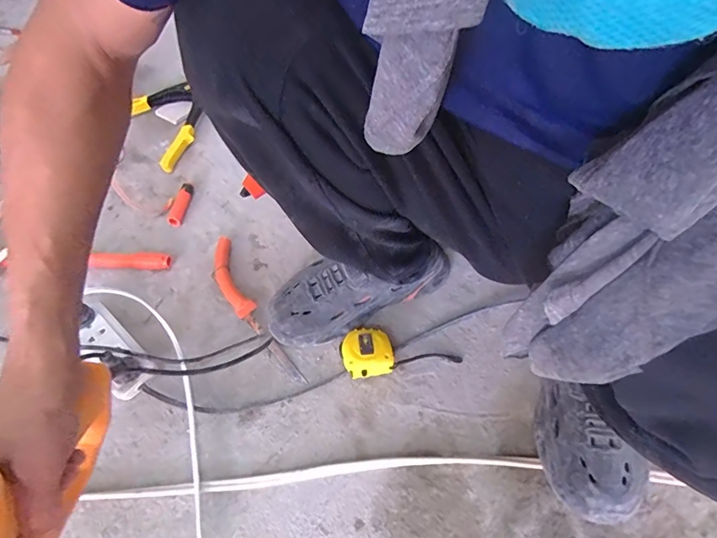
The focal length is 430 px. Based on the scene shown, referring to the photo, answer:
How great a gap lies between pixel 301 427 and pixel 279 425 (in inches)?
1.09

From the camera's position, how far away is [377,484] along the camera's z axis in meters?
0.498

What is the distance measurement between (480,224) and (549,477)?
0.318 metres

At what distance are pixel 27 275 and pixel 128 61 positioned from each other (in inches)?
6.77

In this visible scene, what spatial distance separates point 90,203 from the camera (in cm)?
33.4

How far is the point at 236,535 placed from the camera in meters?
0.473

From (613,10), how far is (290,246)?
0.624 m

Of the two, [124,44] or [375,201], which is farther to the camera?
[375,201]

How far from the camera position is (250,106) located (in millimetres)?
272

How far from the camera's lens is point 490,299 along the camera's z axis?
2.064 feet

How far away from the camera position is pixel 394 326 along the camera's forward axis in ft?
2.029

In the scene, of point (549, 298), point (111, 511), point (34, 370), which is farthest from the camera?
point (111, 511)

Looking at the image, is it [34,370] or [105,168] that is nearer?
[34,370]

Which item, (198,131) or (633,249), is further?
(198,131)

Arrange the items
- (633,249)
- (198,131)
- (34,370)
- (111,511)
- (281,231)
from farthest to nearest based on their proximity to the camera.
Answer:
(198,131), (281,231), (111,511), (34,370), (633,249)

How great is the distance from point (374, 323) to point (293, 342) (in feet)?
0.391

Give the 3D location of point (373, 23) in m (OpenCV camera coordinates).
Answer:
(0.007, -0.116, 0.200)

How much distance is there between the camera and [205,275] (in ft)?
2.181

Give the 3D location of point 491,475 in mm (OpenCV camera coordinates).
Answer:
(157, 245, 503)

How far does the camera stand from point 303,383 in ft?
1.850

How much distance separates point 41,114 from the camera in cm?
28.4

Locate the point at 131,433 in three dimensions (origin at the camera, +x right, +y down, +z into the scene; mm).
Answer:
(-285, 207, 534)
